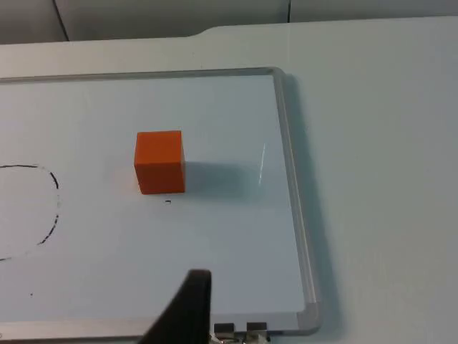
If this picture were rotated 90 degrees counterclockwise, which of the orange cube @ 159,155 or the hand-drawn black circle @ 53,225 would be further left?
the orange cube
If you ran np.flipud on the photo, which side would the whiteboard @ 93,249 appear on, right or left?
left
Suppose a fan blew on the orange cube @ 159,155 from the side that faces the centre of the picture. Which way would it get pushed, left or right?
left
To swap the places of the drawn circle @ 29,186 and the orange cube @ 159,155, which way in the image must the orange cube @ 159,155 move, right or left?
left
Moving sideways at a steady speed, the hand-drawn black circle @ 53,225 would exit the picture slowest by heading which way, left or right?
right
